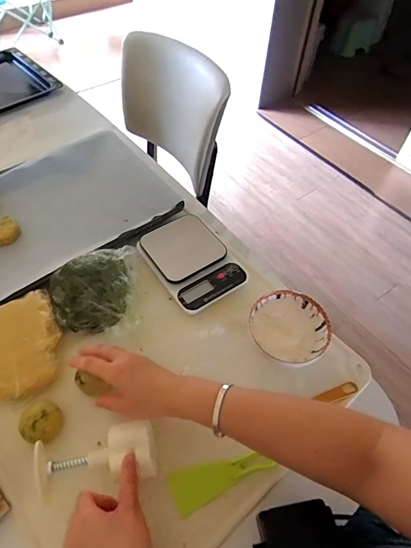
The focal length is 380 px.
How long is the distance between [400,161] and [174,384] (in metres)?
1.985

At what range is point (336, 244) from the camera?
1.714 metres

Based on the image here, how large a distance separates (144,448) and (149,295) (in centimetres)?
25.3

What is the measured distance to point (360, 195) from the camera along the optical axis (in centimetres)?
188.0

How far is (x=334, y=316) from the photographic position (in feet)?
4.841

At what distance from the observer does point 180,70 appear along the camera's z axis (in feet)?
3.327

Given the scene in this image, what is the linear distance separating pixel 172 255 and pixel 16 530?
42.4cm

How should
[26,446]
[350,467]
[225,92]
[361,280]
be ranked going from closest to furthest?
[350,467] → [26,446] → [225,92] → [361,280]

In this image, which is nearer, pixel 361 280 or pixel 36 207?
pixel 36 207

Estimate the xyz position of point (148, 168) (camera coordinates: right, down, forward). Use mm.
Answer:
(-118, -217, 771)

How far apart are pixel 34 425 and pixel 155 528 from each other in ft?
0.629

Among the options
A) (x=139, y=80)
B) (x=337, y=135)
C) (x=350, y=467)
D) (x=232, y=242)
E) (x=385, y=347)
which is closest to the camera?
(x=350, y=467)

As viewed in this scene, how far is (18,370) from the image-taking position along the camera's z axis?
0.518 m

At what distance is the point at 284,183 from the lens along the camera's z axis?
6.233ft

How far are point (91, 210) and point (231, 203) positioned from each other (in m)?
1.138

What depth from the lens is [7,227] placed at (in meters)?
0.677

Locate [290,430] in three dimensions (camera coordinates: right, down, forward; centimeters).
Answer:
(8.6, 15.9, 39.4)

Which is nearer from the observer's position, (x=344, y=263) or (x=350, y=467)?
(x=350, y=467)

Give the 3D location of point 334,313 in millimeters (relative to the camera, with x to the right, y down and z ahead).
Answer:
(499, 150, 1494)

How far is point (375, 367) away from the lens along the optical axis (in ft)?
4.524

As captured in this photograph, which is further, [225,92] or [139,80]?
[139,80]

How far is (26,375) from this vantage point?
517 millimetres

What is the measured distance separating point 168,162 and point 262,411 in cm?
101.9
